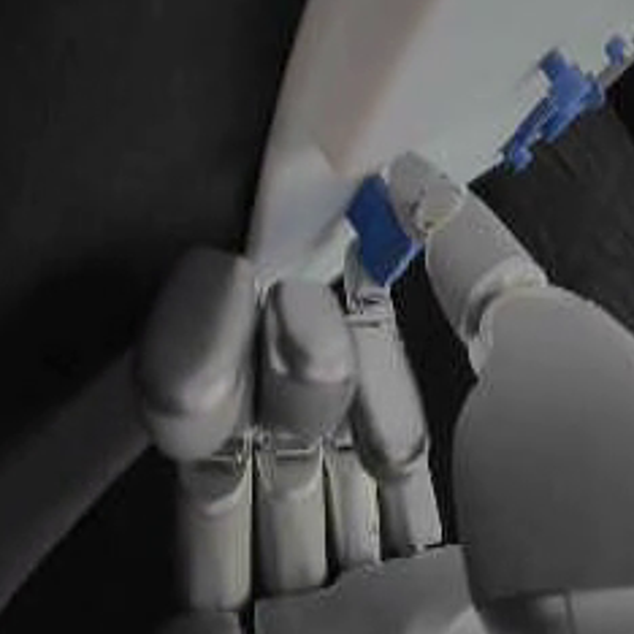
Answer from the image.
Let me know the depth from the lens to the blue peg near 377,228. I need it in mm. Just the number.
117

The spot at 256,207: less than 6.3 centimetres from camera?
no

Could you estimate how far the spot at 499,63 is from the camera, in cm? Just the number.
7.2

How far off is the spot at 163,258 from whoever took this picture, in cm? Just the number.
8.7

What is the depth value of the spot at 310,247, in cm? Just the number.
13.3

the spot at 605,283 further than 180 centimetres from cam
no

